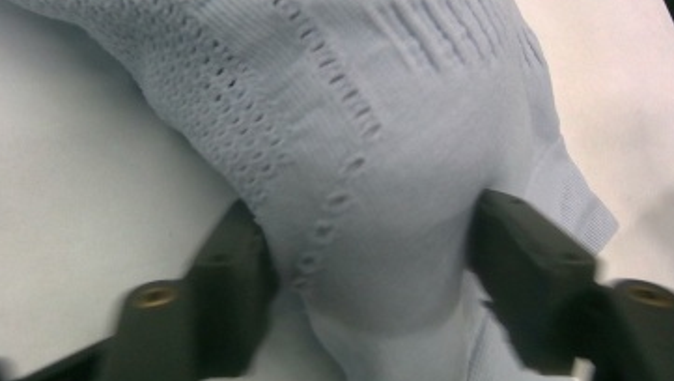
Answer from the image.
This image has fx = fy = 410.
I need to know: is the spot at pixel [378, 12] over 10 centimetres from the camera?
=> No
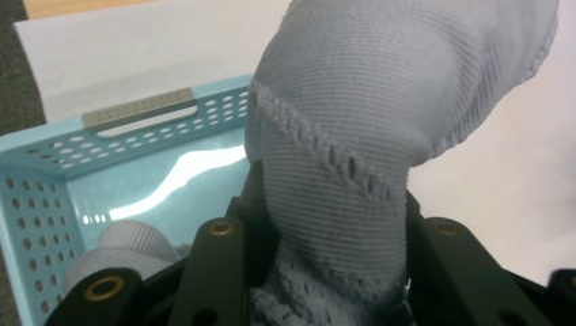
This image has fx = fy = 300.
I need to know: is the spot at pixel [326, 284] over 20 centimetres from the camera?
=> No
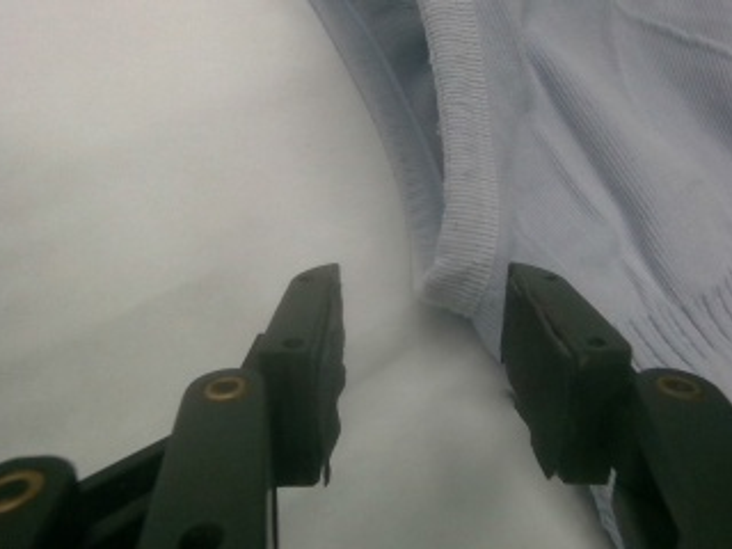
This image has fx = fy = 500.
I need to know: is the spot at pixel [332, 227] over 25 centimetres from the camera?
=> No
